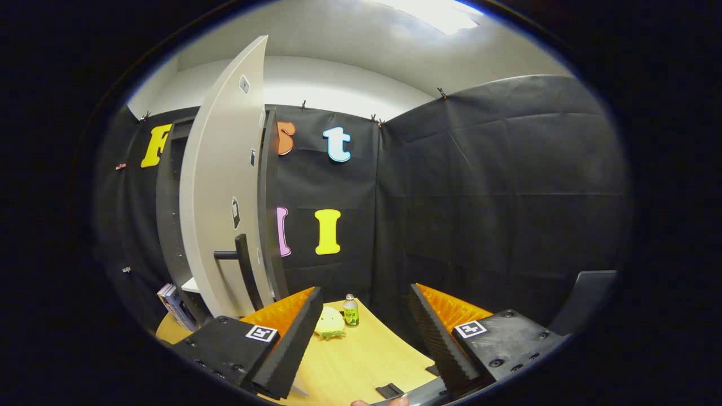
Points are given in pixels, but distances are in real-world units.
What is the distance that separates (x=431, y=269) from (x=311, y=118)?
127.7 centimetres

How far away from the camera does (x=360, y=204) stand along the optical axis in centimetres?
122.1

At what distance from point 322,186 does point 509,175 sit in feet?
3.250

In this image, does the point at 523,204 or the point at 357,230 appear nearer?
the point at 523,204

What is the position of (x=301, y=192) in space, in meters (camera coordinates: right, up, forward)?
(-0.379, 0.120, 1.038)

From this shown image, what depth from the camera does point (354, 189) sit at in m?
1.198

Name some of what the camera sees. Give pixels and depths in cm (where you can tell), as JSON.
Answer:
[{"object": "table", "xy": [361, 361]}, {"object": "small black block", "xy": [388, 390]}, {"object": "black bar handle", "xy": [243, 270]}, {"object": "pale yellow plush toy", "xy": [329, 322], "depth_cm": 56.9}, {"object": "shoe cabinet", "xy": [169, 226]}, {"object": "small green-labelled bottle", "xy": [351, 311], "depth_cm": 61.7}]

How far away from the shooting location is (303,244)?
105.1 cm

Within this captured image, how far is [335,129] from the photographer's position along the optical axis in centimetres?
111.6

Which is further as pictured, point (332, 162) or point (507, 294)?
point (332, 162)

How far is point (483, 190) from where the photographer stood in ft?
2.154

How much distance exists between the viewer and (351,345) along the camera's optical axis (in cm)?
49.5

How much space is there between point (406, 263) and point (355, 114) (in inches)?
49.70

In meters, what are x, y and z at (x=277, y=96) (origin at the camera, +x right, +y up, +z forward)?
(-0.621, 0.919, 0.952)

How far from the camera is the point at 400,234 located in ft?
3.609

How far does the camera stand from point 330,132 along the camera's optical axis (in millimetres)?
1101

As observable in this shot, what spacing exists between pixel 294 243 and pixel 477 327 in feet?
3.569
